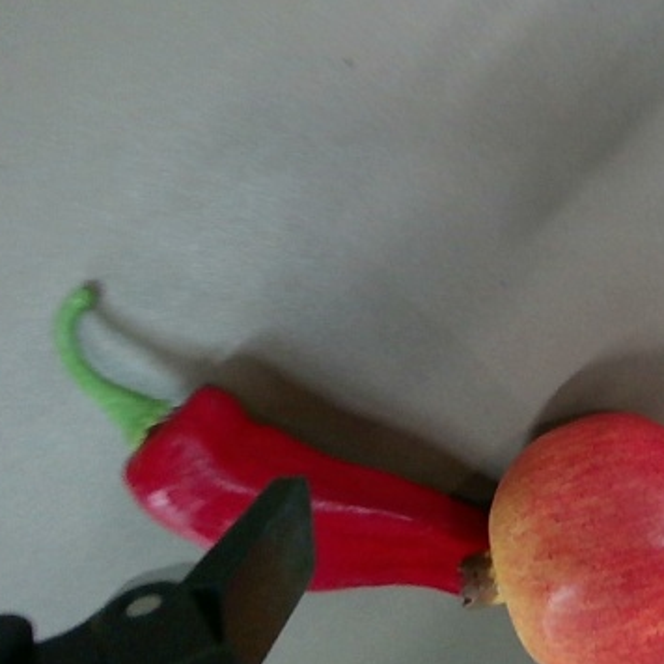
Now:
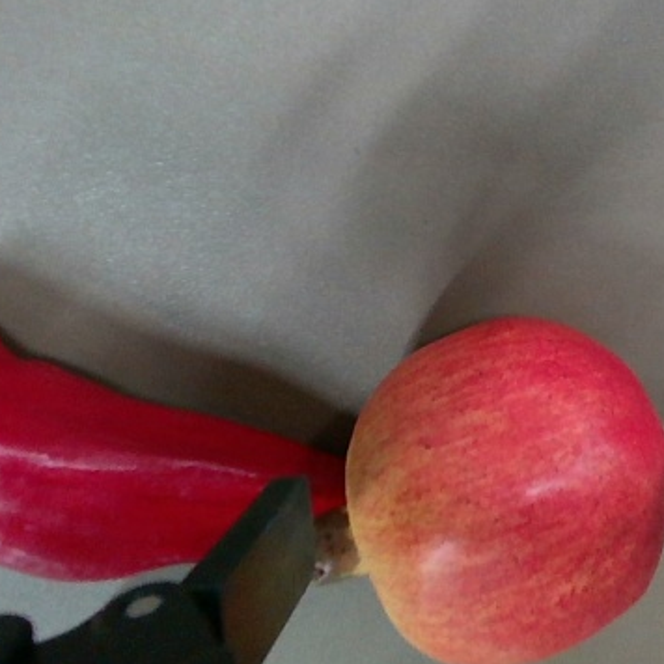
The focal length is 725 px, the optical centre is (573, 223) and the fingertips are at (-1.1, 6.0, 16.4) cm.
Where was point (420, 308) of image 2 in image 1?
[544, 396]
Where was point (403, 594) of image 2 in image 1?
[535, 625]
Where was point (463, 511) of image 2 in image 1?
[582, 571]
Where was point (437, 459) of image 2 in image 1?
[564, 531]
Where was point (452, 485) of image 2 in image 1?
[575, 551]
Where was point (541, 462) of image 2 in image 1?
[639, 538]
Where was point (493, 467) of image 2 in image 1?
[604, 540]
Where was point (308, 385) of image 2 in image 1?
[456, 451]
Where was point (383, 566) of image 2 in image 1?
[521, 603]
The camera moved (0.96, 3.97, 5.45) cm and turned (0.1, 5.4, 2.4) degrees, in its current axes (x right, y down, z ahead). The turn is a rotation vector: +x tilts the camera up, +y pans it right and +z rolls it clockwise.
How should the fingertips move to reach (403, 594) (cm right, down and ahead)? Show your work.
Same point in image 1: (535, 625)
Lens distortion: small
With the camera's turn undone = (535, 625) rotated by (-0.1, -5.4, -2.4) degrees = (483, 633)
Parallax in x = 483 − 403 = 80 px
Pixels from centre = 483 − 573 = -90 px
Depth = (focal length × move right − pixels from centre × move ahead) / parallax = (725 × 0.96 − (-90) × 5.45) / 80 = (696 − (-490.5)) / 80 = 1186.5 / 80 = 14.8 cm
Right of the camera = (x − centre x) × depth / focal length = (403 − 573) × 14.8 / 725 = -3.5 cm
Down from the camera = (y − centre y) × depth / focal length = (594 − 223) × 14.8 / 725 = 7.6 cm
From the fingertips = (right, down, depth) − fingertips = (-3.5, 7.6, 14.8) − (-1.1, 6.0, 16.4) = (-2.4, 1.6, -1.6) cm
Between the fingers? maybe
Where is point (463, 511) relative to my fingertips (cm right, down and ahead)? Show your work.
Same point in image 1: (582, 571)
Lens distortion: small
With the camera's turn undone = (582, 571) rotated by (-0.1, -5.4, -2.4) degrees = (528, 574)
Parallax in x = 528 − 463 = 65 px
Pixels from centre = 528 − 573 = -45 px
Depth = (focal length × move right − pixels from centre × move ahead) / parallax = (725 × 0.96 − (-45) × 5.45) / 65 = (696 − (-245.25)) / 65 = 941.25 / 65 = 14.5 cm
Right of the camera = (x − centre x) × depth / focal length = (463 − 573) × 14.5 / 725 = -2.2 cm
Down from the camera = (y − centre y) × depth / focal length = (511 − 223) × 14.5 / 725 = 5.8 cm
From the fingertips = (right, down, depth) − fingertips = (-2.2, 5.8, 14.5) − (-1.1, 6.0, 16.4) = (-1.1, -0.2, -1.9) cm
Between the fingers? yes
